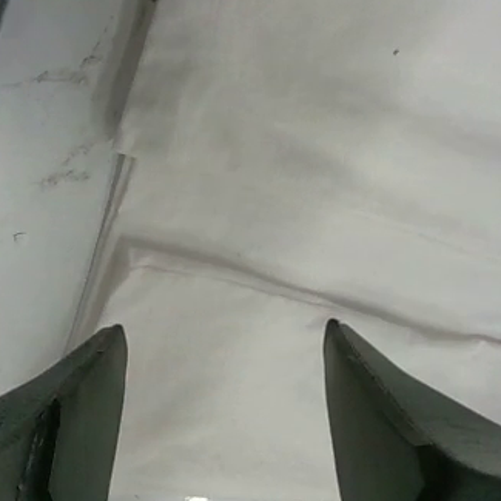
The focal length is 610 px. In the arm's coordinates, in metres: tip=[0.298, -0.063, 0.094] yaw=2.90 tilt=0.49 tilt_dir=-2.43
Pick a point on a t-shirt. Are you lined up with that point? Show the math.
T-shirt: at (376, 167)
Where the gripper would land: (155, 211)
Gap right in the picture: about 0.090 m
Gap up in the picture: about 0.007 m
Picture right, in the arm's axes = (cos(yaw), sin(yaw)) = (cos(2.90), sin(2.90)) = (-0.971, 0.239)
Picture up, in the arm's axes = (-sin(yaw), cos(yaw)) = (-0.239, -0.971)
Move = gap right * picture right + gap up * picture up = 0.090 * (-0.971, 0.239) + 0.007 * (-0.239, -0.971) = (-0.089, 0.015) m
Target = tip + move = (0.298, -0.063) + (-0.089, 0.015) = (0.209, -0.048) m
Distance to move = sqrt((-0.089)^2 + 0.015^2) = 0.090 m
Lined up (within 0.02 m)? 0.090 >= 0.02, so no
